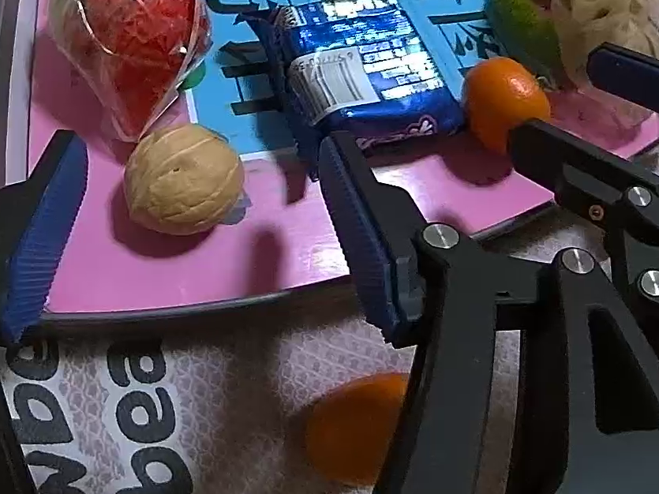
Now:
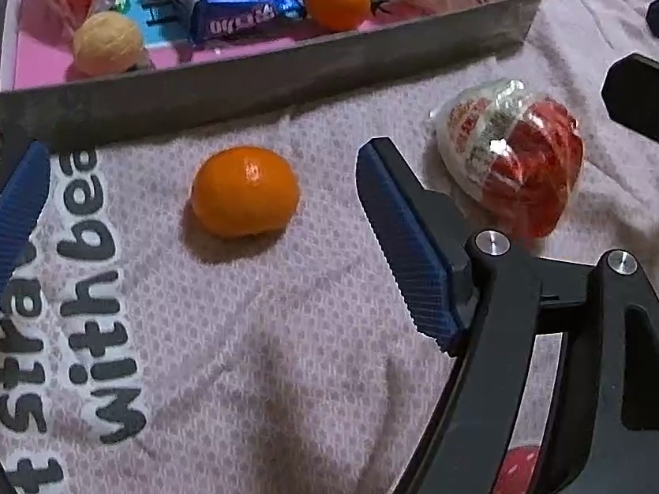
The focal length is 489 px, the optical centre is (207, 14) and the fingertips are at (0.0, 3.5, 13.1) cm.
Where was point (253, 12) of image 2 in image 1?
[407, 129]
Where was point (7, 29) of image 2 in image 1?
[15, 95]
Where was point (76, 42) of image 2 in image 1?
[136, 178]
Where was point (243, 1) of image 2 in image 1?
[397, 112]
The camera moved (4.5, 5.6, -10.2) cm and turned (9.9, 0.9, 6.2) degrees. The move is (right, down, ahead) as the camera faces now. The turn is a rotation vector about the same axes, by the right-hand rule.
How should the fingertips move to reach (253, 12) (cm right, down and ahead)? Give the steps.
Same point in image 1: (407, 129)
Lens distortion: large, but it mostly cancels out here
With the camera's turn undone = (407, 129) rotated by (-9.9, -0.9, -6.2) degrees = (425, 198)
Shift in y = 198 - 12 = 186 px
Pixels from centre = 198 - 14 = 184 px
Depth = (focal length * move down - pixels from centre * move ahead) / shift = (489 * 5.6 - 184 * (-10.2)) / 186 = (2738.4 - (-1876.8)) / 186 = 4615.2 / 186 = 24.8 cm
Right of the camera = (x - centre x) * depth / focal length = (253 - 207) * 24.8 / 489 = 2.3 cm
Down from the camera = (y - centre y) * depth / focal length = (12 - 14) * 24.8 / 489 = -0.1 cm
From the fingertips = (right, down, depth) - fingertips = (2.3, -0.1, 24.8) - (0.0, 3.5, 13.1) = (2.3, -3.6, 11.7) cm
Between the fingers? no
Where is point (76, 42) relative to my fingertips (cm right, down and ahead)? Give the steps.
Same point in image 1: (136, 178)
Lens distortion: small
With the camera's turn undone = (136, 178) rotated by (-9.9, -0.9, -6.2) degrees = (147, 287)
Shift in y = 287 - 42 = 245 px
Pixels from centre = 287 - 14 = 273 px
Depth = (focal length * move down - pixels from centre * move ahead) / shift = (489 * 5.6 - 273 * (-10.2)) / 245 = (2738.4 - (-2784.6)) / 245 = 5523 / 245 = 22.5 cm
Right of the camera ~ -6.2 cm
Down from the camera ~ 1.3 cm
From the fingertips = (right, down, depth) - fingertips = (-6.2, 1.3, 22.5) - (0.0, 3.5, 13.1) = (-6.2, -2.2, 9.4) cm
Between the fingers? no
